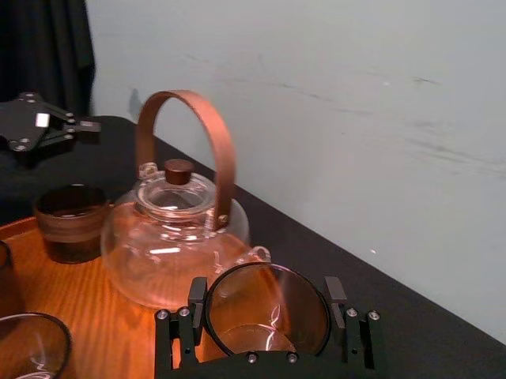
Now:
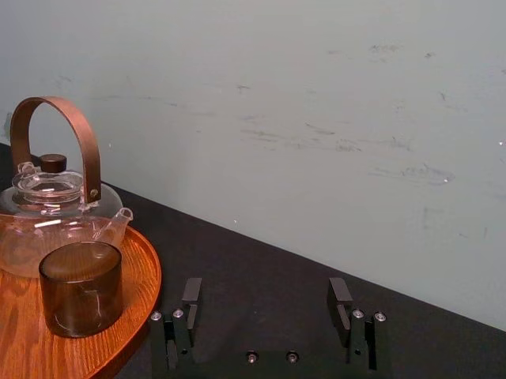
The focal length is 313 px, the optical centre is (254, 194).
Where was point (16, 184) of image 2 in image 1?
[137, 192]
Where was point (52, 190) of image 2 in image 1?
[175, 209]
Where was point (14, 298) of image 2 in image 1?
[127, 331]
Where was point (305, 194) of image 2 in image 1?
[499, 244]
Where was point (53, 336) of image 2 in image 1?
out of view
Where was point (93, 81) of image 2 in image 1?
[220, 62]
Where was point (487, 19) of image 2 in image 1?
out of view
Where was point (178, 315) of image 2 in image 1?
on the gripper
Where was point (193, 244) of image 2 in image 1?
[321, 278]
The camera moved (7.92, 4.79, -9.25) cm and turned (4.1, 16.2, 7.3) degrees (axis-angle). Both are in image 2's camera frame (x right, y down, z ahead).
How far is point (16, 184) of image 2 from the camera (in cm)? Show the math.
Same point in image 1: (137, 192)
Lens distortion: small
Without the rotation = (137, 192) rotated by (-4.1, -16.2, -7.3) degrees = (23, 240)
Parallax in y = 240 - 184 = 56 px
Pixels from centre = 240 - 194 = 46 px
Depth = (focal length * move down - pixels from centre * move ahead) / parallax = (313 * 4.79 - 46 * (-9.25)) / 56 = (1499.27 - (-425.5)) / 56 = 1924.77 / 56 = 34.4 cm
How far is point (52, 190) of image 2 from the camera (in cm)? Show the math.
Same point in image 1: (175, 209)
Lens distortion: small
Without the rotation = (175, 209) rotated by (-4.1, -16.2, -7.3) degrees = (74, 252)
Parallax in y = 252 - 190 = 62 px
Pixels from centre = 252 - 194 = 58 px
Depth = (focal length * move down - pixels from centre * move ahead) / parallax = (313 * 4.79 - 58 * (-9.25)) / 62 = (1499.27 - (-536.5)) / 62 = 2035.77 / 62 = 32.8 cm
